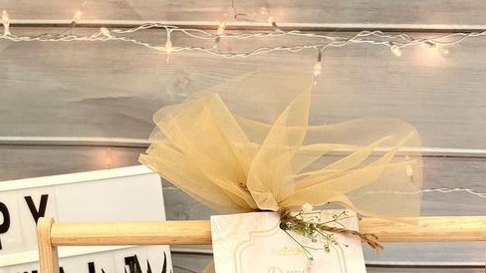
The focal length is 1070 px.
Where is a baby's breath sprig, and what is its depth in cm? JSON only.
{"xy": [320, 230], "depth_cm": 66.8}
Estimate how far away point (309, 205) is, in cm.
65.7
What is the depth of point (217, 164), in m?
0.67
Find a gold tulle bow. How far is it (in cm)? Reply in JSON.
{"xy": [284, 152], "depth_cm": 64.4}
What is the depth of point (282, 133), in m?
0.64
